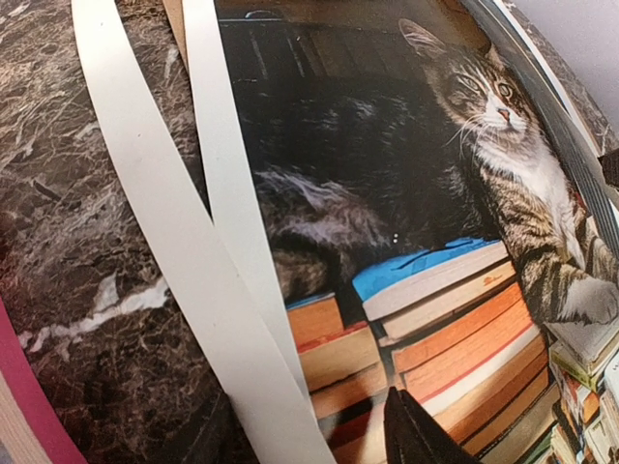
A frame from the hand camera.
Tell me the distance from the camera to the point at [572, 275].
around 148 mm
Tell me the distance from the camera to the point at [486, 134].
around 158 mm
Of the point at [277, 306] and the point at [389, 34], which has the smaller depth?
the point at [277, 306]
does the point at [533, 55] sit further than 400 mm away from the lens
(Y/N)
N
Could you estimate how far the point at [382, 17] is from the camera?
around 168 mm
